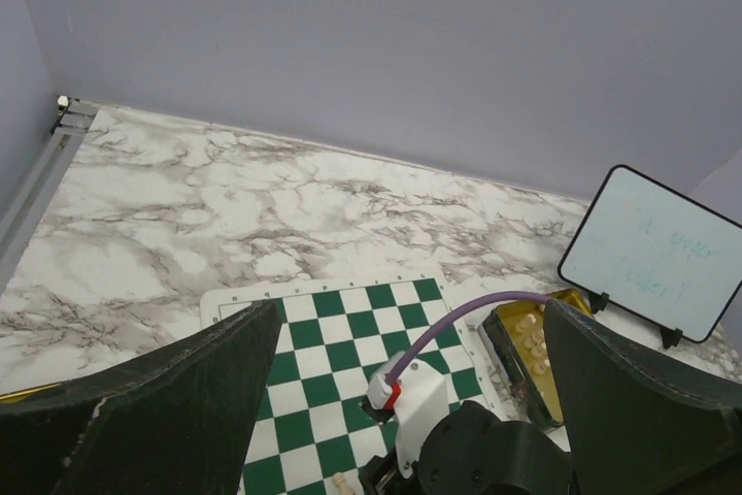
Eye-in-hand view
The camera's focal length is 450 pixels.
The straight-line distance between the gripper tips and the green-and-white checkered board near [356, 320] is 447 millimetres.
